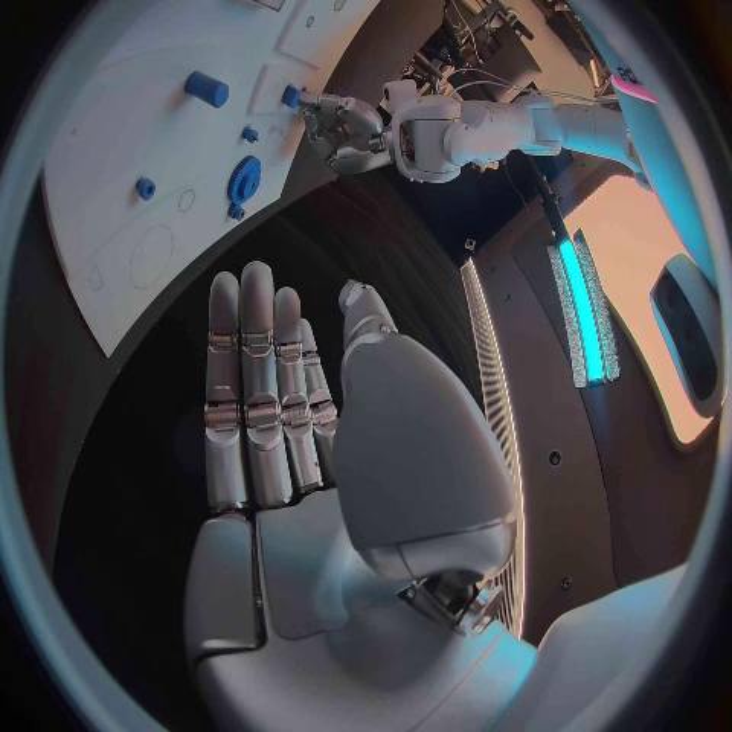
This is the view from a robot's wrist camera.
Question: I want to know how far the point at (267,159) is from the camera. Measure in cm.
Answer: 24.1 centimeters

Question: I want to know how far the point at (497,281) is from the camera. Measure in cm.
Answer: 225.0 centimeters

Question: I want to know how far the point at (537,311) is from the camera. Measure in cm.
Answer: 160.9 centimeters

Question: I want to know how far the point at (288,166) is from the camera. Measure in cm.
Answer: 31.7 centimeters

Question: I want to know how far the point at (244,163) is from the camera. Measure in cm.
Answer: 19.5 centimeters

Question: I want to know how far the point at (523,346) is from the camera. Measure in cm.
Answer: 164.7 centimeters

